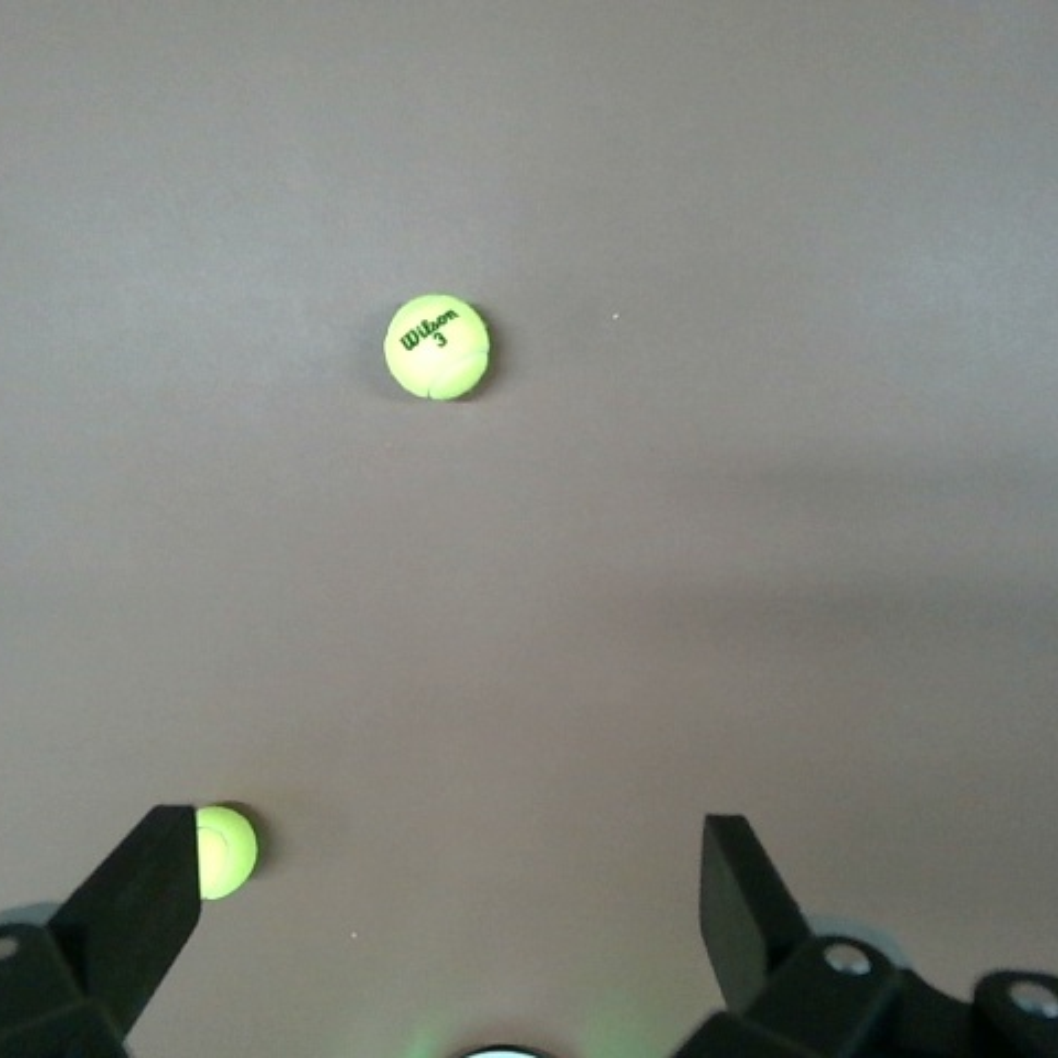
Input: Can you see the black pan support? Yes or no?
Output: No
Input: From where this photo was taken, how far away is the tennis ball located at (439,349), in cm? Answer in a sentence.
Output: Its depth is about 54.4 centimeters.
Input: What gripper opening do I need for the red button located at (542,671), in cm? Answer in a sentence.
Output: The camera can't see the red button from here.
